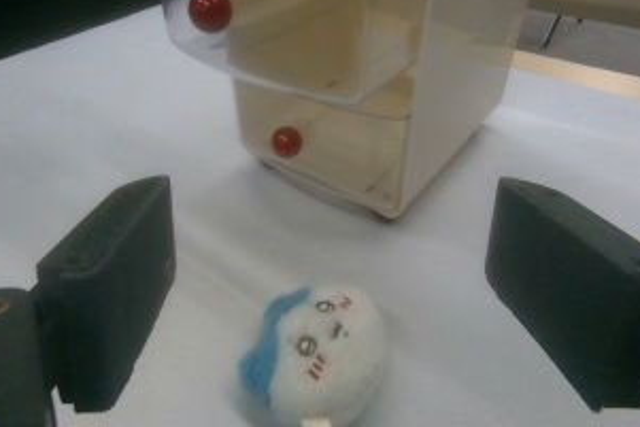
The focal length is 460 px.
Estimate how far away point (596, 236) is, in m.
0.071
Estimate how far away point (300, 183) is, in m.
0.315
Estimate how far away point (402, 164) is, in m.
0.236
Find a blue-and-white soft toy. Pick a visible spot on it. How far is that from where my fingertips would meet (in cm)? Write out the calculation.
Where the fingertips would meet: pixel (325, 198), depth: about 11.2 cm
Blue-and-white soft toy: pixel (313, 364), depth: about 17.6 cm
Ahead = object depth - fingertip depth = 17.6 - 11.2 = 6.4 cm
Right of the fingertips: about 0.1 cm
Down from the fingertips: about 6.7 cm
Distance = sqrt(ahead^2 + right^2 + down^2) = sqrt(6.4^2 + 0.1^2 + 6.7^2) = 9.3 cm
